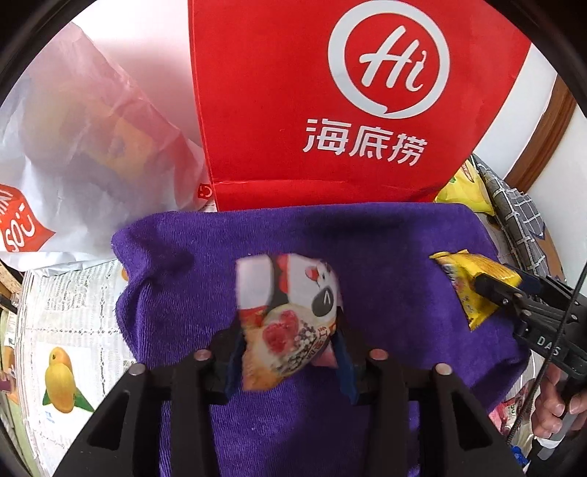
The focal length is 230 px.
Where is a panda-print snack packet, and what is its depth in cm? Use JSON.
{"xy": [288, 298], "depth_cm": 9.1}
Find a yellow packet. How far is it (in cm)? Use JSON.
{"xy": [463, 265], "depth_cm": 15.9}
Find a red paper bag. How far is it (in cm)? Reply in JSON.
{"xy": [343, 101], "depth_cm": 10.9}
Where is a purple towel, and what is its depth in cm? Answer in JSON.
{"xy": [300, 428], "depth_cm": 11.6}
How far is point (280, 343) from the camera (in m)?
0.09
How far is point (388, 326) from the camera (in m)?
0.16
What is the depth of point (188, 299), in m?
0.14
